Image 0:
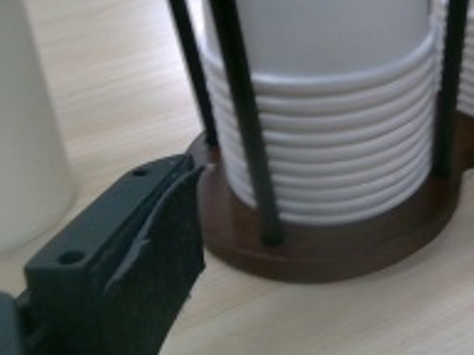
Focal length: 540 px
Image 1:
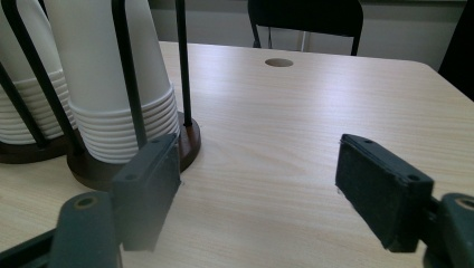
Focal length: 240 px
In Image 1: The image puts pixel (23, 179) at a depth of 18.4cm.
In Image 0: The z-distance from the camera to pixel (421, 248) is 17.0cm.
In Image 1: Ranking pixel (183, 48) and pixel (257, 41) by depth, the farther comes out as pixel (257, 41).
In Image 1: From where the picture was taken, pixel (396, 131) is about 24.0cm away.
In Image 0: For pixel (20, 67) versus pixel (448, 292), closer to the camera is pixel (448, 292).
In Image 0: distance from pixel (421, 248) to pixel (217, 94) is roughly 8.3cm
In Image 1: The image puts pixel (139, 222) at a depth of 7.2cm.
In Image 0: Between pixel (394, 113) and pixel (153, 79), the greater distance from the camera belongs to pixel (153, 79).
